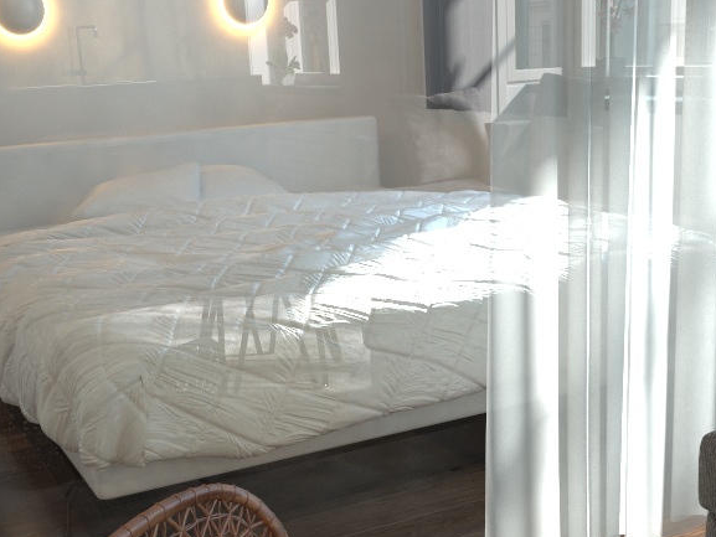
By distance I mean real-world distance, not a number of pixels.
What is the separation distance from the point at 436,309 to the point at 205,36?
582mm

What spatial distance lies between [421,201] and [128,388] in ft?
1.83

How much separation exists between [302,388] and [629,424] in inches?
27.7

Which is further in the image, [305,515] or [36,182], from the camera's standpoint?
[305,515]

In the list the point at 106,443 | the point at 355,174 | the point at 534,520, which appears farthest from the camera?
the point at 534,520

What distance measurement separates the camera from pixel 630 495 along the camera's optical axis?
212 cm

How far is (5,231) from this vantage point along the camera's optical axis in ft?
4.97

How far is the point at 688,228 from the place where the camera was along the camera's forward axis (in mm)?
2070

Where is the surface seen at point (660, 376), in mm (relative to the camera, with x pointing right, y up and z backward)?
(585, -208, -2101)

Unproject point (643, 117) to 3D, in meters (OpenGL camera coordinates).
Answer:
(0.51, 0.27, -1.98)

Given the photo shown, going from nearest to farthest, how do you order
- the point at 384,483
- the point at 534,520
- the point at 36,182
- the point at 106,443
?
the point at 36,182 < the point at 106,443 < the point at 384,483 < the point at 534,520

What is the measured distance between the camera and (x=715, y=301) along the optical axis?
2.13m

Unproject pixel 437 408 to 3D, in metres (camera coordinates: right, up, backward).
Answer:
(0.14, -0.24, -1.88)

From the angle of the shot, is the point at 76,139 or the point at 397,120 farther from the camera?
the point at 397,120

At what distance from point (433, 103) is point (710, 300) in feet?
2.41

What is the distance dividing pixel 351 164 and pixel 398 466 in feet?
1.72

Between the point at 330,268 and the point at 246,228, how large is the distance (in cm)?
16

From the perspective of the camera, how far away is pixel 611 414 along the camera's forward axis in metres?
2.06

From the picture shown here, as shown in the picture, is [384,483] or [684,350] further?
[684,350]

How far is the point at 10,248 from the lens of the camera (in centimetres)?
152

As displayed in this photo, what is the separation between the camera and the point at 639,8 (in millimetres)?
1936

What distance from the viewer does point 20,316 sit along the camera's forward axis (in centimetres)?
154

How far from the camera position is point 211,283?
1660 millimetres
